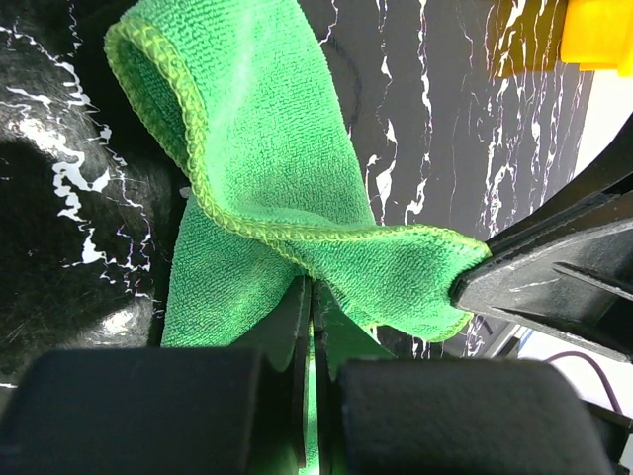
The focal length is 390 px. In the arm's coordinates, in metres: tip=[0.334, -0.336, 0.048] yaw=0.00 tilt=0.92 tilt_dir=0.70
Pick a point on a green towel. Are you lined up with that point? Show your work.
Green towel: at (225, 78)
Going straight down, the gripper lands at: (313, 291)
Gap right in the picture ~ -0.037 m
Gap up in the picture ~ 0.074 m
Picture right, in the arm's axes = (cos(yaw), sin(yaw)) = (cos(0.00), sin(0.00)) = (1.000, 0.000)
Picture up, in the arm's axes = (-sin(yaw), cos(yaw)) = (0.000, 1.000)
Move = gap right * picture right + gap up * picture up = -0.037 * (1.000, 0.000) + 0.074 * (0.000, 1.000) = (-0.037, 0.074) m
Goal = tip + move = (0.334, -0.336) + (-0.037, 0.074) = (0.297, -0.262) m
Length of the move = sqrt((-0.037)**2 + 0.074**2) = 0.083 m
Lined up (within 0.02 m)? 0.083 >= 0.02, so no
